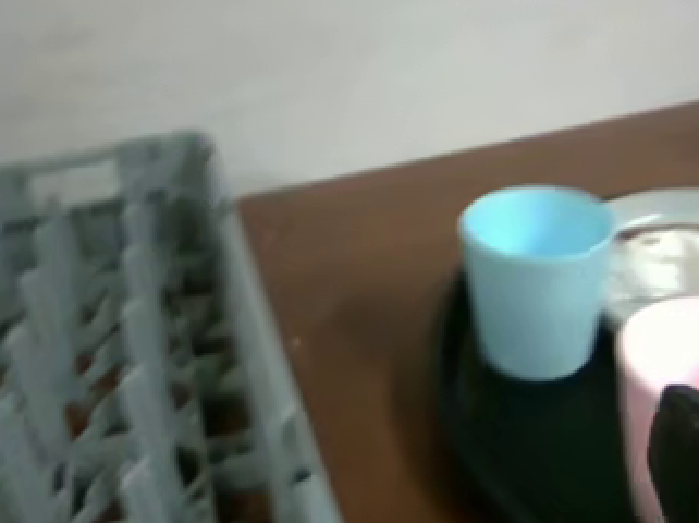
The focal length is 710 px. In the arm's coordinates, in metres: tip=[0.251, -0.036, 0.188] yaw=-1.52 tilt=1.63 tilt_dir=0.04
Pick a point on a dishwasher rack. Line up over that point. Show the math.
Dishwasher rack: at (51, 354)
Spot straight below the gripper: below the picture
Offset right in the picture ~ -0.163 m
Offset up in the picture ~ 0.244 m
Picture right, in the arm's axes = (cos(yaw), sin(yaw)) = (cos(-1.52), sin(-1.52)) = (0.051, -0.999)
Picture up, in the arm's axes = (-sin(yaw), cos(yaw)) = (0.999, 0.051)
Move = offset right * picture right + offset up * picture up = -0.163 * (0.051, -0.999) + 0.244 * (0.999, 0.051) = (0.235, 0.175) m
New position = tip + move = (0.251, -0.036) + (0.235, 0.175) = (0.486, 0.139) m
Distance to move = sqrt(0.235**2 + 0.175**2) = 0.293 m
Lined up before moving (within 0.02 m)? 0.293 >= 0.02, so no
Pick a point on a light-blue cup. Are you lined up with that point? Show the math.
Light-blue cup: at (536, 284)
Spot straight below the gripper: below the picture
Offset right in the picture ~ 0.094 m
Offset up in the picture ~ 0.217 m
Picture right, in the arm's axes = (cos(yaw), sin(yaw)) = (cos(-1.52), sin(-1.52)) = (0.051, -0.999)
Picture up, in the arm's axes = (-sin(yaw), cos(yaw)) = (0.999, 0.051)
Move = offset right * picture right + offset up * picture up = 0.094 * (0.051, -0.999) + 0.217 * (0.999, 0.051) = (0.222, -0.083) m
New position = tip + move = (0.251, -0.036) + (0.222, -0.083) = (0.473, -0.119) m
Distance to move = sqrt(0.222**2 + (-0.083)**2) = 0.237 m
Lined up (within 0.02 m)? 0.237 >= 0.02, so no
